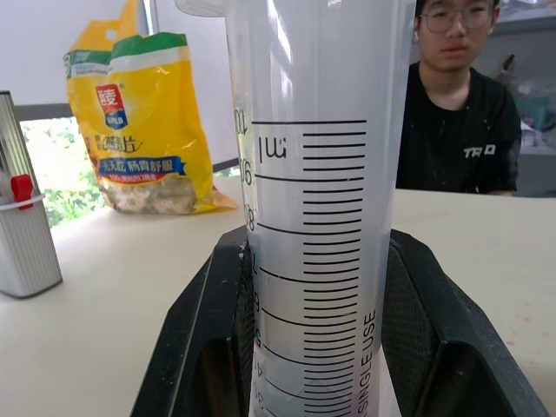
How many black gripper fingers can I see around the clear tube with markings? Two fingers
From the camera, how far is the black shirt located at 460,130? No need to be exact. 88 cm.
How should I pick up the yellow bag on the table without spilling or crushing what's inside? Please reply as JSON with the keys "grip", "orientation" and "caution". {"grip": "hold the body of the bag gently from both sides", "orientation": "keep it upright", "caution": "the bag is soft, so avoid squeezing hard or tipping it"}
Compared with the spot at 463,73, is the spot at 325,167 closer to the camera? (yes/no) Yes.
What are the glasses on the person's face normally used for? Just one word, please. Vision
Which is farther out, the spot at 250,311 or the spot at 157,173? The spot at 157,173.
